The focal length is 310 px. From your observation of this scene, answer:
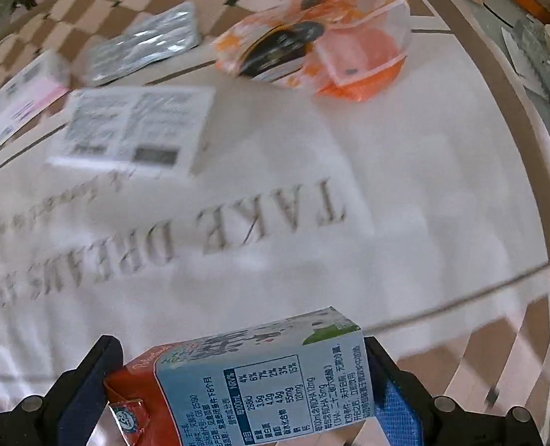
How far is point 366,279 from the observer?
0.605 feet

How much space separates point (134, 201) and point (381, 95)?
0.198 m

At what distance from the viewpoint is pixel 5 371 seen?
185mm

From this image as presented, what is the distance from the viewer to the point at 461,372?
6.59 inches

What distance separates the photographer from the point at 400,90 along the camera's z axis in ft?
0.674

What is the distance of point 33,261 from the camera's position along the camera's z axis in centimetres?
20.2

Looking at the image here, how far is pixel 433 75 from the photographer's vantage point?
207 mm

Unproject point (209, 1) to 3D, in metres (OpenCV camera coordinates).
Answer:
(-0.055, -0.220, 0.237)

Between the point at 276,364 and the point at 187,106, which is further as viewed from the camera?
the point at 187,106

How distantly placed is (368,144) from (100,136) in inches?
8.17

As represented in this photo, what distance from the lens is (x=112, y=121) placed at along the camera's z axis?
0.217 meters

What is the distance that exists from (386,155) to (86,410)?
21.3cm

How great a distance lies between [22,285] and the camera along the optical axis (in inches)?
7.85

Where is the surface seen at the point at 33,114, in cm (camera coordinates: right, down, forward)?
(-24.4, -12.3, 23.0)

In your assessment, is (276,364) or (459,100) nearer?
(276,364)

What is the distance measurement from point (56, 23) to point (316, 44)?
348 millimetres

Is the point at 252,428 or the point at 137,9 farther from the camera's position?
the point at 137,9
